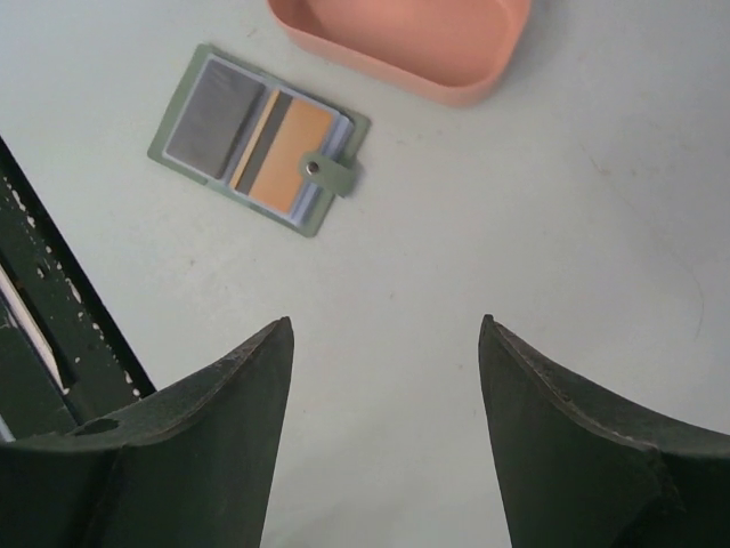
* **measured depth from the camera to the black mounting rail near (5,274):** 447 mm
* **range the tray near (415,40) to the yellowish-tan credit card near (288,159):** 136 mm
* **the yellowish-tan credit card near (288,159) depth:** 387 mm
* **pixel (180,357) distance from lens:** 417 mm
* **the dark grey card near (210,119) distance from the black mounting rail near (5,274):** 234 mm
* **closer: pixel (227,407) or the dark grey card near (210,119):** Pixel (227,407)
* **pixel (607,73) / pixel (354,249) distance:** 233 mm
